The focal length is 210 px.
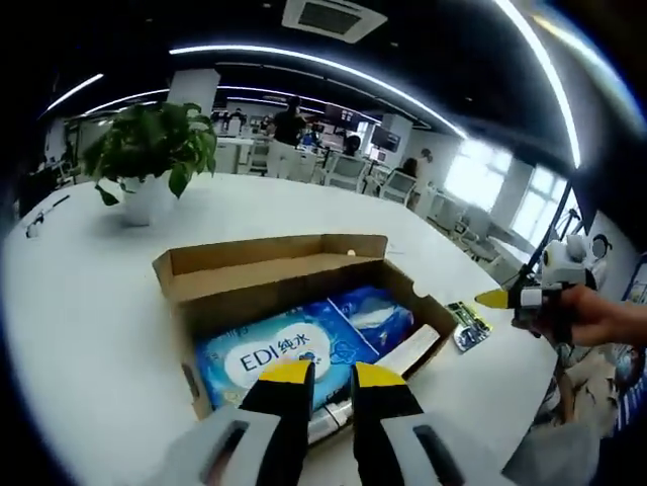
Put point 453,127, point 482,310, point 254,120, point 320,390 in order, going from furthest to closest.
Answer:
point 254,120
point 453,127
point 482,310
point 320,390

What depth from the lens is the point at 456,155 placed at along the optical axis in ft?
13.13

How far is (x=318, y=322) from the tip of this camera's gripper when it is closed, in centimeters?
11.2

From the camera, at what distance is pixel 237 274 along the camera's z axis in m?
0.26

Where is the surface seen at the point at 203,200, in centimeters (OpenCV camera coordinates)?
(-38.9, -18.8, 53.7)

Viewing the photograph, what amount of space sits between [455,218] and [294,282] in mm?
4518

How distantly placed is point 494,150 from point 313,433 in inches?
207.05

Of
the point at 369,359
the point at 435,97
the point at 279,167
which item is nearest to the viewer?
the point at 369,359

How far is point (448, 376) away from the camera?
26.5cm

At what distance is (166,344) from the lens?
0.19 meters

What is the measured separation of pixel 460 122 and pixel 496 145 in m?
0.98

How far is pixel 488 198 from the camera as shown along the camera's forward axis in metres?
3.46

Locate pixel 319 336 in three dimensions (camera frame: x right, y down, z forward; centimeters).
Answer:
(-1.4, 7.7, 21.7)

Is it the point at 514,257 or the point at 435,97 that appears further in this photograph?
the point at 435,97

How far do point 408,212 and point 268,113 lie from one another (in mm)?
5420

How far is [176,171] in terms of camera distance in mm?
296

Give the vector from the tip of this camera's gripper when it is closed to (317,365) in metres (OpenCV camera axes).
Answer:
(-0.011, 0.044, 0.058)

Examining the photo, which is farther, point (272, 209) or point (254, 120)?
point (254, 120)

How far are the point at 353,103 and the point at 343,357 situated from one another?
6.31m

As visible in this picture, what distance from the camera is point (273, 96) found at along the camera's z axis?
13.852 ft

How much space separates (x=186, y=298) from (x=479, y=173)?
5.18 meters

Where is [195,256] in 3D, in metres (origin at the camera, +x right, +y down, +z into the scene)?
(-0.209, -0.011, 0.276)

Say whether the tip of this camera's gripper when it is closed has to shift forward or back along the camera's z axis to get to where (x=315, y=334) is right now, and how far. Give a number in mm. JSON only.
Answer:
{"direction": "forward", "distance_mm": 94}

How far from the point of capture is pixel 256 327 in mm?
212

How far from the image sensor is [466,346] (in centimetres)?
32.5

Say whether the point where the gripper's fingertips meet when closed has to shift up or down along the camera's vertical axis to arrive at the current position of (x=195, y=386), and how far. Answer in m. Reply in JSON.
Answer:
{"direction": "down", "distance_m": 0.035}
